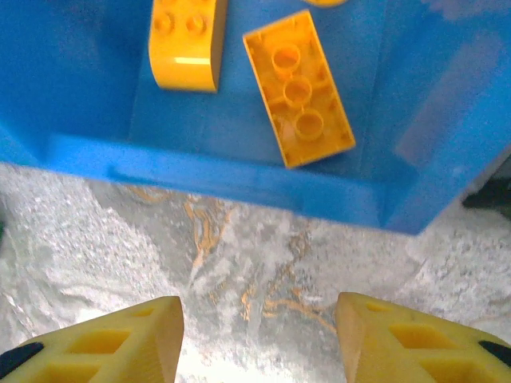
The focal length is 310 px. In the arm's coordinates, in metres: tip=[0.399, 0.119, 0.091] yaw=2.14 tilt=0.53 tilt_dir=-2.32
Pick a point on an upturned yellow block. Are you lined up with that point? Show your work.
Upturned yellow block: at (298, 88)
Spot straight below the gripper: (278, 269)
Offset right in the image ≈ 0.012 m
Offset up in the image ≈ 0.086 m
Image right, in the arm's axes = (cos(yaw), sin(yaw)) = (cos(2.14), sin(2.14)) = (-0.539, 0.842)
Image up, in the arm's axes = (-sin(yaw), cos(yaw)) = (-0.842, -0.539)
Move = offset right × image right + offset up × image up = 0.012 × (-0.539, 0.842) + 0.086 × (-0.842, -0.539) = (-0.079, -0.036) m
Target = tip + move = (0.399, 0.119) + (-0.079, -0.036) = (0.320, 0.083) m
Length of the move = √((-0.079)² + (-0.036)²) = 0.087 m
Lined up (within 0.02 m)? 0.087 ≥ 0.02, so no
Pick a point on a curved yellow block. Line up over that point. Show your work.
Curved yellow block: at (185, 43)
Spot straight below the gripper: (278, 269)
Offset right in the image ≈ -0.040 m
Offset up in the image ≈ 0.111 m
Image right, in the arm's axes = (cos(yaw), sin(yaw)) = (cos(2.14), sin(2.14)) = (-0.539, 0.842)
Image up, in the arm's axes = (-sin(yaw), cos(yaw)) = (-0.842, -0.539)
Move = offset right × image right + offset up × image up = -0.040 × (-0.539, 0.842) + 0.111 × (-0.842, -0.539) = (-0.072, -0.094) m
Target = tip + move = (0.399, 0.119) + (-0.072, -0.094) = (0.327, 0.025) m
Length of the move = √((-0.072)² + (-0.094)²) = 0.118 m
Lined up to begin with (within 0.02 m)? 0.118 ≥ 0.02, so no
